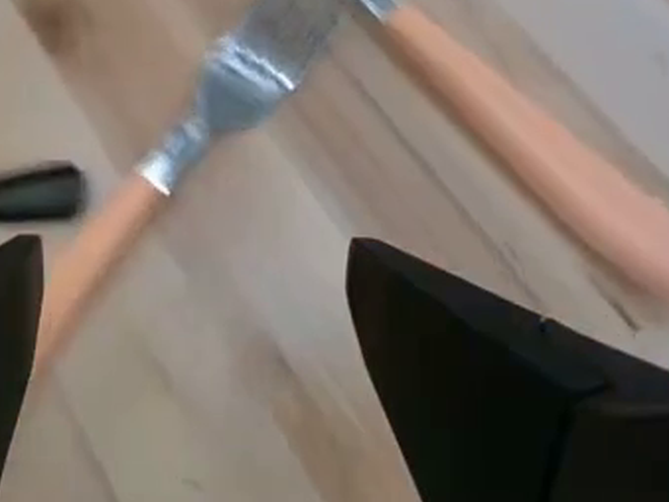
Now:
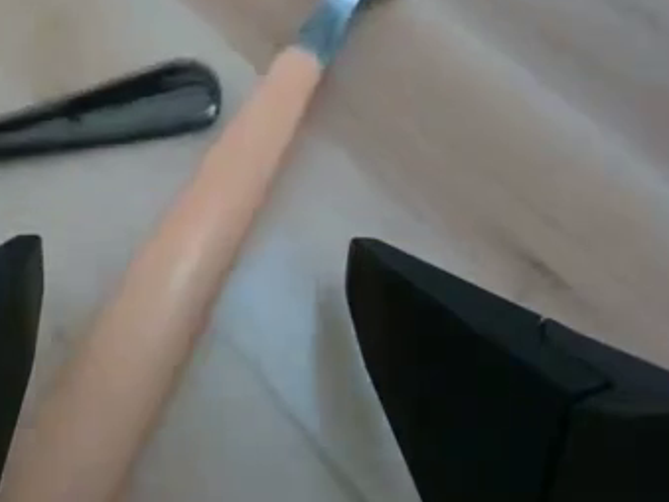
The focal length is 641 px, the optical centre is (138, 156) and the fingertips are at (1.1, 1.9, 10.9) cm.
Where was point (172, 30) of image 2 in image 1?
[65, 129]
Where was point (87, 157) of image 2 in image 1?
out of view
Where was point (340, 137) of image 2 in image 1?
[170, 243]
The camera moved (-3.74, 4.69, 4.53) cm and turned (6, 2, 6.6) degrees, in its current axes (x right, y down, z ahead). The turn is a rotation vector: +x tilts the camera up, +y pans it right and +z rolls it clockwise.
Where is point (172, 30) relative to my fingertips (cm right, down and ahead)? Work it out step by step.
Match in image 1: (65, 129)
Lens distortion: small
Without the rotation = (65, 129) rotated by (-6, -2, -6.6) degrees = (43, 206)
Parallax in y = 206 - 30 = 176 px
Pixels from centre = 206 - 156 = 50 px
Depth = (focal length * move down - pixels from centre * move ahead) / parallax = (641 * 4.69 - 50 * 4.53) / 176 = (3006.29 - 226.5) / 176 = 2779.79 / 176 = 15.8 cm
Right of the camera = (x - centre x) * depth / focal length = (172 - 138) * 15.8 / 641 = 0.8 cm
Down from the camera = (y - centre y) * depth / focal length = (30 - 156) * 15.8 / 641 = -3.1 cm
Offset = (right, down, depth) - fingertips = (0.8, -3.1, 15.8) - (1.1, 1.9, 10.9) = (-0.3, -5.0, 4.9) cm
Is that point where the fingertips would close? no
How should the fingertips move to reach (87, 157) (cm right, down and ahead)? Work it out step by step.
Match in image 1: out of view, so can't triangulate
Depth: about 14.0 cm
Right of the camera = (x - centre x) * depth / focal length = (87 - 138) * 14.0 / 641 = -1.1 cm
Down from the camera = (y - centre y) * depth / focal length = (157 - 156) * 14.0 / 641 = 0.0 cm
Offset = (right, down, depth) - fingertips = (-1.1, 0.0, 14.0) - (1.1, 1.9, 10.9) = (-2.2, -1.9, 3.1) cm
Is that point where the fingertips would close? no
